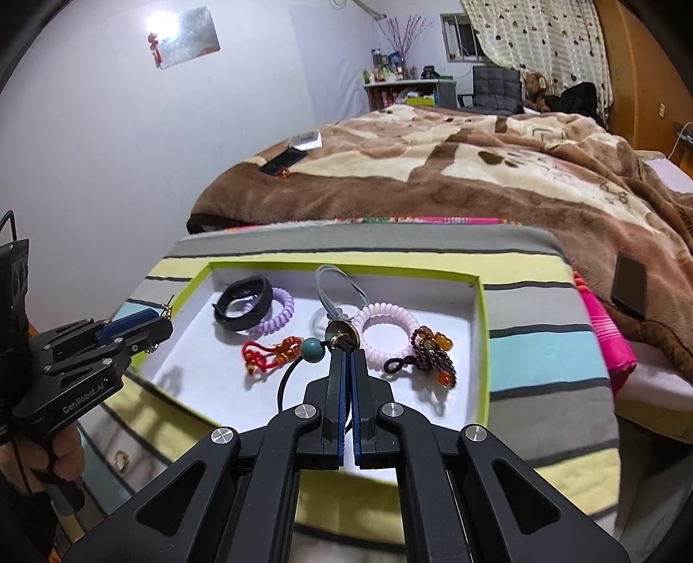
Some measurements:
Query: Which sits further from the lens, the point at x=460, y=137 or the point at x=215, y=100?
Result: The point at x=215, y=100.
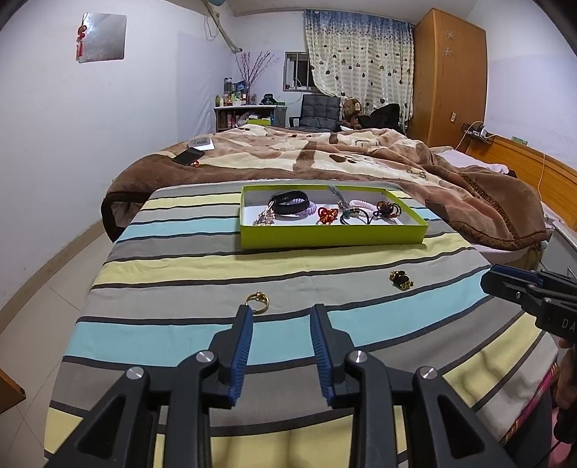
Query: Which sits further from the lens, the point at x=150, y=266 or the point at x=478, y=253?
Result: The point at x=478, y=253.
